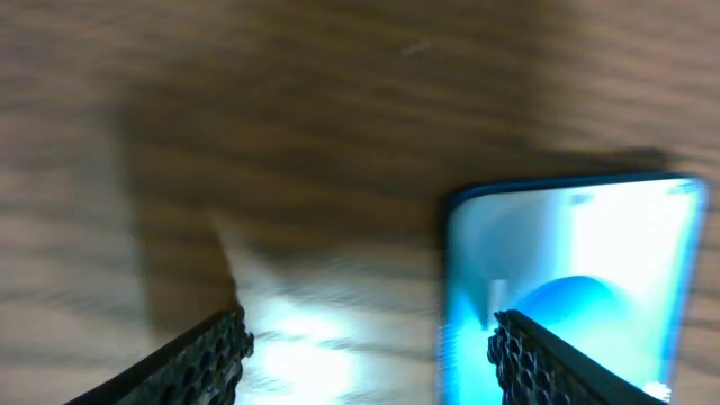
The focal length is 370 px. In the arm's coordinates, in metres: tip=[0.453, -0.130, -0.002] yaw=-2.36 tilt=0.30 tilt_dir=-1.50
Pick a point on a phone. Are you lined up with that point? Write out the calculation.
Phone: at (568, 249)
Where the gripper would land: (353, 318)
Error right in the image: about 0.061 m
Error up in the image: about 0.019 m
Image right, in the arm's axes = (cos(yaw), sin(yaw)) = (cos(-2.36), sin(-2.36)) = (-0.710, -0.704)
Image up, in the arm's axes = (-sin(yaw), cos(yaw)) = (0.704, -0.710)
Move = error right * image right + error up * image up = 0.061 * (-0.710, -0.704) + 0.019 * (0.704, -0.710) = (-0.030, -0.056) m
Target = tip + move = (0.453, -0.130) + (-0.030, -0.056) = (0.423, -0.186) m
Distance to move = sqrt((-0.030)^2 + (-0.056)^2) = 0.064 m
Lined up (within 0.02 m)? 0.064 >= 0.02, so no
